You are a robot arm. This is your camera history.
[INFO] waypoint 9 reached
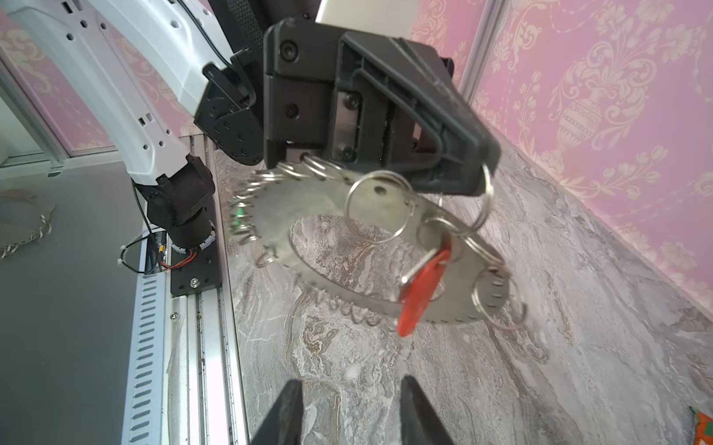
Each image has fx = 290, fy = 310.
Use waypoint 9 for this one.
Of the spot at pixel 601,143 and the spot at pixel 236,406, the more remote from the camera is the spot at pixel 601,143.
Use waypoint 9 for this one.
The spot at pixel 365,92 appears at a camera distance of 12.6cm.
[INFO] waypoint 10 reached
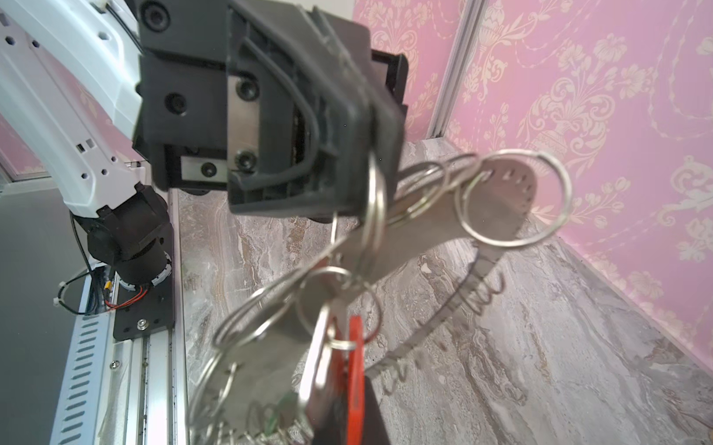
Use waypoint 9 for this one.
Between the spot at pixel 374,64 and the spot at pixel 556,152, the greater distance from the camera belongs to the spot at pixel 556,152.
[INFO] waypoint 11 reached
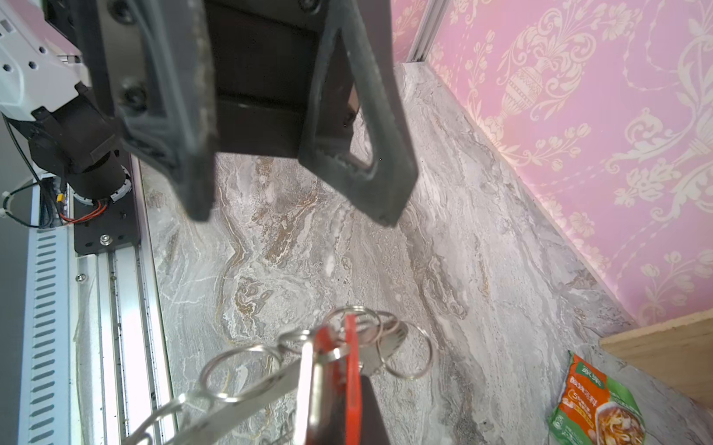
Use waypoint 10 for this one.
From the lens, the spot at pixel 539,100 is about 65.2cm away.
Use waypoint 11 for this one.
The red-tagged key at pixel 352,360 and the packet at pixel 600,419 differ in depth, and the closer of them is the red-tagged key.
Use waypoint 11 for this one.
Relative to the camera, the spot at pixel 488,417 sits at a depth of 39.5cm.
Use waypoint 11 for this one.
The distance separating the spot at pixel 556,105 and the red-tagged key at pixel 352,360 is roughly 70.3cm.
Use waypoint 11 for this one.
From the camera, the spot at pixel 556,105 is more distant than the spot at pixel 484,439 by 22.3cm.
